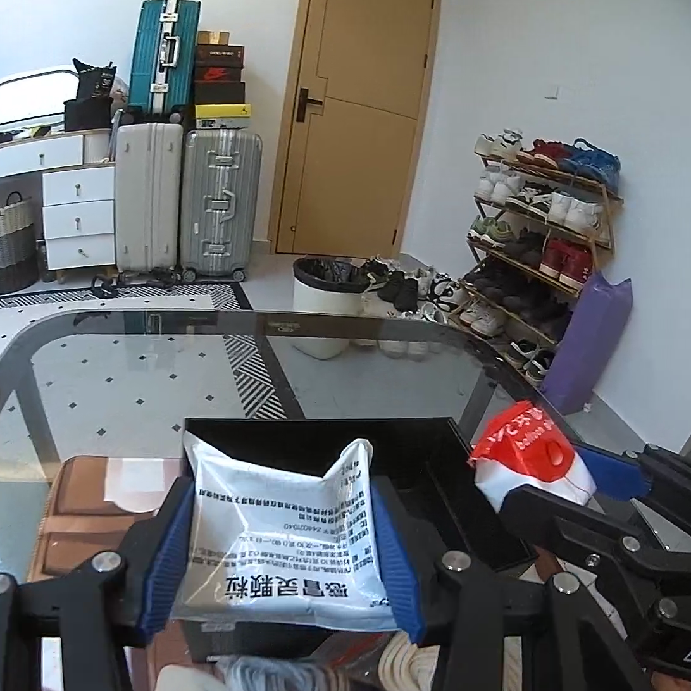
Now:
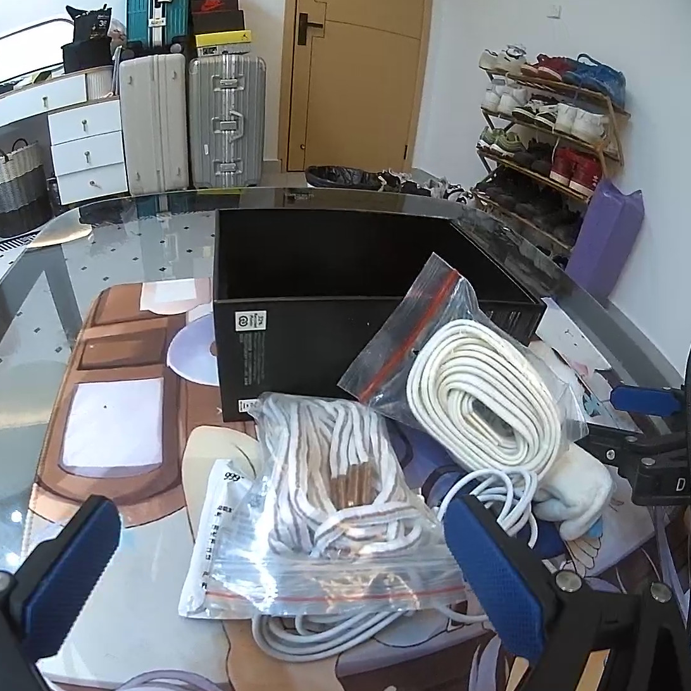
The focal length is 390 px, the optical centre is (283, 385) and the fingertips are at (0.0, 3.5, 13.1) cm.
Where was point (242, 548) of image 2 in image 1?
out of view
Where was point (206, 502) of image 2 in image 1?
out of view
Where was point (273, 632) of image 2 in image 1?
out of view
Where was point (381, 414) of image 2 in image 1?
[349, 675]
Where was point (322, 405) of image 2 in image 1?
[289, 680]
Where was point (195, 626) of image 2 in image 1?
out of view
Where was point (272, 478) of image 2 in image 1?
out of view
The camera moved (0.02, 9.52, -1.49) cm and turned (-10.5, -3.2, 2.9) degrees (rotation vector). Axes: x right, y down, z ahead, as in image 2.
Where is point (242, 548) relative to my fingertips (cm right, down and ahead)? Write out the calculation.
Match in image 1: out of view, so can't triangulate
Estimated depth: about 11.2 cm
Right of the camera: about -1.3 cm
Down from the camera: about 5.0 cm
Offset = (right, down, depth) - fingertips = (-1.3, 5.0, 11.2) - (0.0, 3.5, 13.1) = (-1.3, 1.5, -1.9) cm
Between the fingers? maybe
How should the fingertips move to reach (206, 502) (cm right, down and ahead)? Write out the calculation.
Match in image 1: out of view, so can't triangulate
Estimated depth: about 15.6 cm
Right of the camera: about -3.2 cm
Down from the camera: about 4.9 cm
Offset = (right, down, depth) - fingertips = (-3.2, 4.9, 15.6) - (0.0, 3.5, 13.1) = (-3.2, 1.4, 2.5) cm
Between the fingers? no
